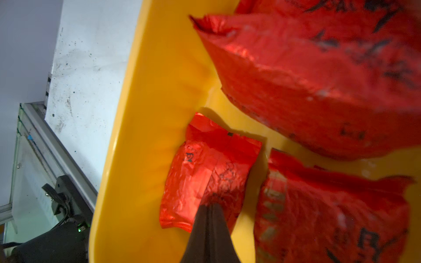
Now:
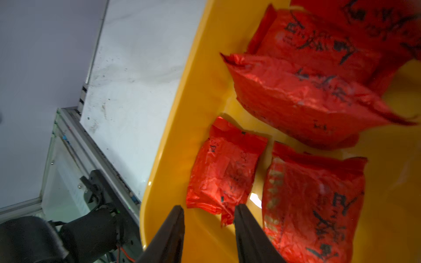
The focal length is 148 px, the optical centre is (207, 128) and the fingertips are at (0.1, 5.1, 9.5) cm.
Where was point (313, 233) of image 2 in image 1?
out of view
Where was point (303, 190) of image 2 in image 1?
[312, 221]
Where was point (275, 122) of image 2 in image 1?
[274, 122]
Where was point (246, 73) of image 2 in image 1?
[227, 44]
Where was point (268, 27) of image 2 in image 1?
out of view
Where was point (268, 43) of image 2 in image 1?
[263, 6]
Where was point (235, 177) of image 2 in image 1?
[220, 195]
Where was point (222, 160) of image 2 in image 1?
[201, 173]
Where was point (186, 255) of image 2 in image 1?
out of view
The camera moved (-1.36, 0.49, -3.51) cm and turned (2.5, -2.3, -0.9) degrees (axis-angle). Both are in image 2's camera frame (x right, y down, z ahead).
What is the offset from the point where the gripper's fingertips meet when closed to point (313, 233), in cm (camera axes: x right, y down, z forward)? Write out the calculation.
Match in image 1: out of view, so can't triangulate
Estimated depth ≈ 9.8 cm
Right of the camera ≈ 7.1 cm
Down from the camera ≈ 6.5 cm
Offset = (right, down, depth) - fingertips = (7.1, 6.5, 9.8) - (0.1, 5.1, 9.5) = (7.0, 1.4, 0.3) cm
Would the fingertips close on that exact spot? no
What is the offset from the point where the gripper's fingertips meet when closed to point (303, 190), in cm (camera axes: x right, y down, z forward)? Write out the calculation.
Match in image 1: (312, 221)
Lens distortion: small
Corrected for the turn = (312, 221) rotated by (-2.5, 2.3, 0.9) degrees = (323, 235)
Parallax in y = 235 - 190 = 45 px
Pixels from centre = 235 - 128 = 107 px
Depth = (focal length · move down - pixels from centre · move ahead) / parallax = (148 · 0.49 - 107 · (-3.51)) / 45 = (72.52 - (-375.57)) / 45 = 448.09 / 45 = 10.0 cm
Right of the camera ≈ 6.4 cm
Down from the camera ≈ 3.9 cm
Offset = (right, down, depth) - fingertips = (6.4, 3.9, 10.0) - (0.1, 5.1, 9.5) = (6.3, -1.2, 0.5) cm
Would the fingertips close on that exact spot? no
